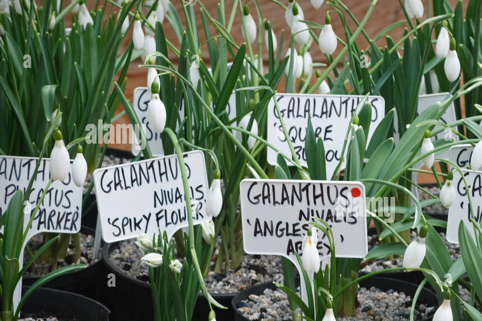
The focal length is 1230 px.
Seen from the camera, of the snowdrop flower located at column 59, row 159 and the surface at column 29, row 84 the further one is the surface at column 29, row 84.
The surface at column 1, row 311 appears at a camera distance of 0.766 metres.
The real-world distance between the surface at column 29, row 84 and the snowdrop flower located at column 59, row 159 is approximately 0.184 metres.
